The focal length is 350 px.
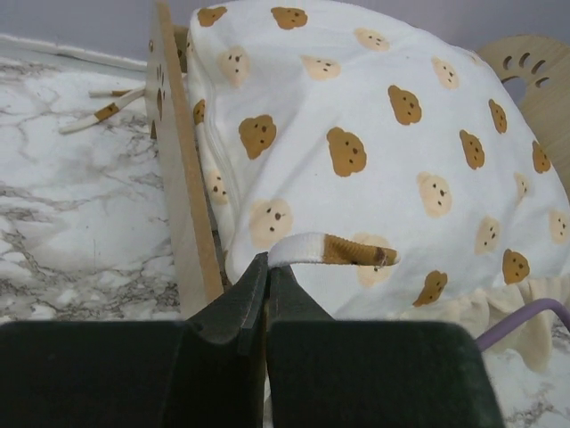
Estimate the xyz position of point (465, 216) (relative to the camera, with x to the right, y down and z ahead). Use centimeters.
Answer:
(15.2, -0.2, 29.8)

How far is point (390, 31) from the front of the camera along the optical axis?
13.77 inches

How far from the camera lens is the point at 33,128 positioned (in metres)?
0.39

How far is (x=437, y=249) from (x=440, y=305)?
6.4 centimetres

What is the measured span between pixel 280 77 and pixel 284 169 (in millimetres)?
88

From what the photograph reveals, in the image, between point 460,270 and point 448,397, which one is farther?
point 460,270

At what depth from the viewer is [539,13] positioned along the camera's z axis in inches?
21.52

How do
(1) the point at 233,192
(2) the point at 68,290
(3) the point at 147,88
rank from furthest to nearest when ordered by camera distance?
(3) the point at 147,88 → (2) the point at 68,290 → (1) the point at 233,192

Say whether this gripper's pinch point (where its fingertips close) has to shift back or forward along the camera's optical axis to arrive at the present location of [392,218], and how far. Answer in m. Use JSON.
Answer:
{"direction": "forward", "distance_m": 0.114}

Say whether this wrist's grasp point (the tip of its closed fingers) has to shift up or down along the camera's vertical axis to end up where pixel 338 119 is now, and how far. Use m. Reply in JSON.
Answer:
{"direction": "up", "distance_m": 0.096}

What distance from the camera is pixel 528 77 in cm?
48.4

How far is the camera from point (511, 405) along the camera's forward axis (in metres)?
0.46

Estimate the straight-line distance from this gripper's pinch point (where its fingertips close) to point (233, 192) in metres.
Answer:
0.14

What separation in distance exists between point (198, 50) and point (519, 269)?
40.0 cm

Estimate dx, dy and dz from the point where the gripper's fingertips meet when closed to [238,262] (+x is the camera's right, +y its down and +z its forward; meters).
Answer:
(-0.027, 0.012, 0.092)

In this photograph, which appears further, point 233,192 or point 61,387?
point 233,192

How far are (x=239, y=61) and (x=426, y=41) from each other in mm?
198

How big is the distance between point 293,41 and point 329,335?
12.98 inches

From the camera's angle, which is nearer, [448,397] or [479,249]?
[448,397]

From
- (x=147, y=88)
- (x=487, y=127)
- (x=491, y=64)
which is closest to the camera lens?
(x=487, y=127)

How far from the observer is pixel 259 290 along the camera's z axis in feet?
0.34

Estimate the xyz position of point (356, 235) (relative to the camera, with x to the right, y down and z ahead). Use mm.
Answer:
(49, 12, 247)

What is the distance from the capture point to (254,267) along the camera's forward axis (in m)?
0.13

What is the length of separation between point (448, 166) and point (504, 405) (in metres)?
0.36

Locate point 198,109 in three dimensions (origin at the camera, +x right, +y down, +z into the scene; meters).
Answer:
(-0.086, -0.105, 0.334)

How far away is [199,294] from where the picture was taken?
0.780 feet

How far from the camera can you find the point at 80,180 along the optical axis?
1.248 feet
